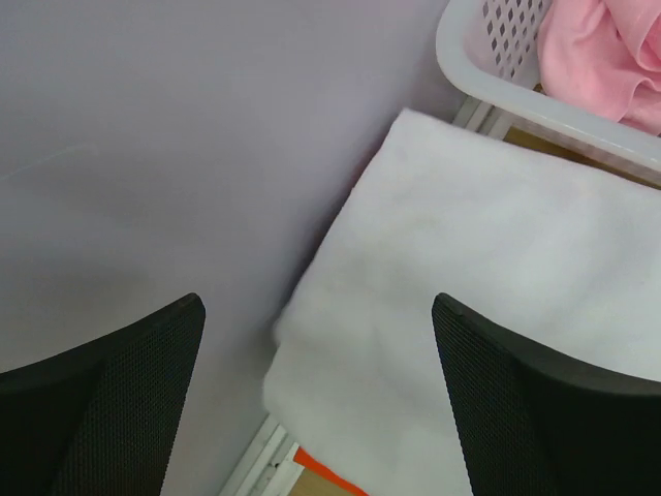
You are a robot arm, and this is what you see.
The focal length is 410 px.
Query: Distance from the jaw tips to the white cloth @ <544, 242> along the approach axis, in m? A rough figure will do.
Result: 0.05 m.
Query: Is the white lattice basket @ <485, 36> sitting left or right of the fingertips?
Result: Right.
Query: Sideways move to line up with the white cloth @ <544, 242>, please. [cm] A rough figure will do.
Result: 11 cm right.
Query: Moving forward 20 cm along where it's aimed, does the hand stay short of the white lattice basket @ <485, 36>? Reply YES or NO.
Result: NO.
